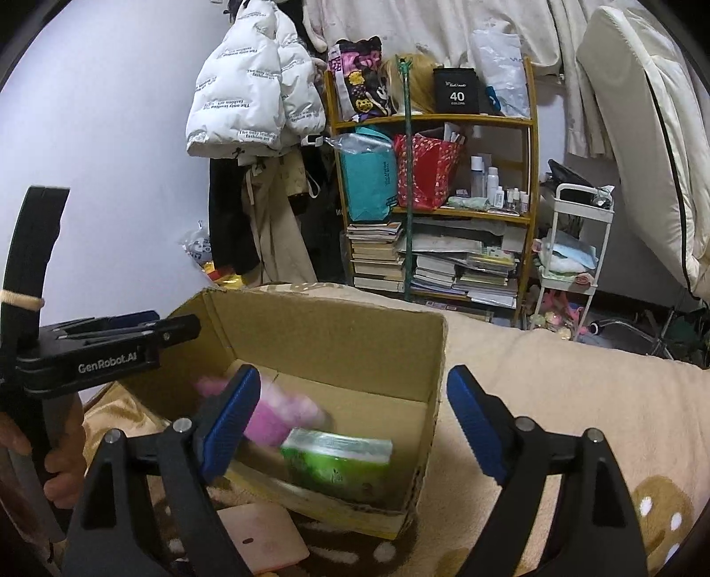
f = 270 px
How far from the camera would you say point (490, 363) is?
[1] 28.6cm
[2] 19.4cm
1

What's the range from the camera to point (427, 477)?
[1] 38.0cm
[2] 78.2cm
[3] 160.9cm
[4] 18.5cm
4

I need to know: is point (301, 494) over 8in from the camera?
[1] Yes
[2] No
2

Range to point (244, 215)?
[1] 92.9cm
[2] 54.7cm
1

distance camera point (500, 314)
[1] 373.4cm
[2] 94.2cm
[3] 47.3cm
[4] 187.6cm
2

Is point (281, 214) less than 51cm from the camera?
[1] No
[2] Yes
1

